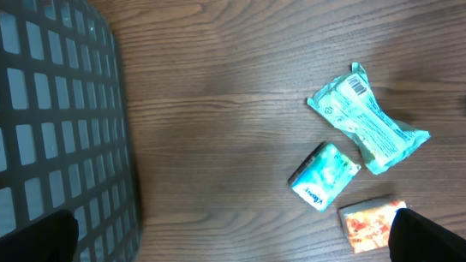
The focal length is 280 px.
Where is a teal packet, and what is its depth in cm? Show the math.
Location: (387, 139)
Edge pixels: (333, 81), (404, 157)
Size in pixels = √((404 − 333)² + (157 − 81)²) = 104 px
Actual size ≈ 12.1 cm
Depth = focal length × actual size / size in pixels = 280 × 12.1 / 104 = 32.6 cm
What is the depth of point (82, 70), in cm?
25.8
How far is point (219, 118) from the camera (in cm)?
37.8
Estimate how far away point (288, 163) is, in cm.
37.2
